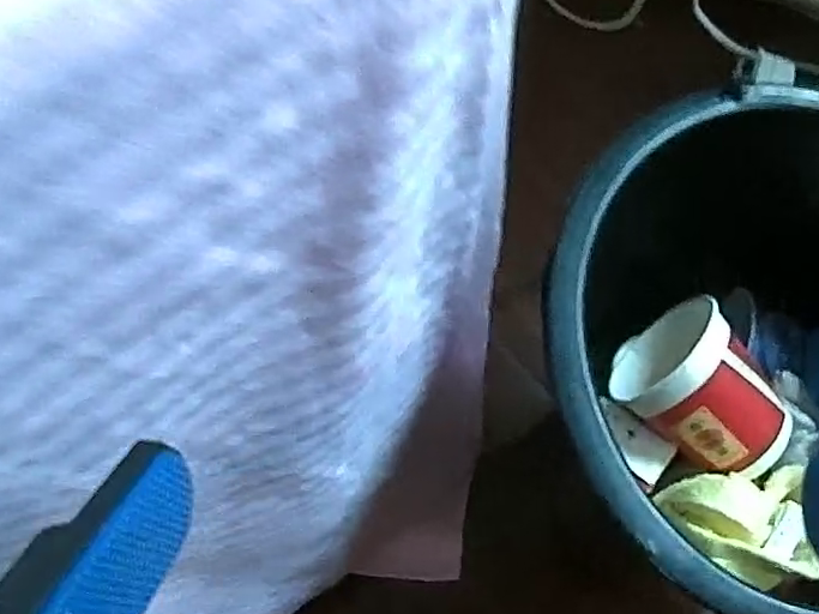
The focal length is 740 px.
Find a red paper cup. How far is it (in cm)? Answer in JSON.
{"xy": [693, 386], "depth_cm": 32.8}
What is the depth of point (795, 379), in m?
0.375
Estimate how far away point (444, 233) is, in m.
0.191
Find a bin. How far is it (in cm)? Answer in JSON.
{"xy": [807, 197], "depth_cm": 35.4}
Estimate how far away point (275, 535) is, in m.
0.257
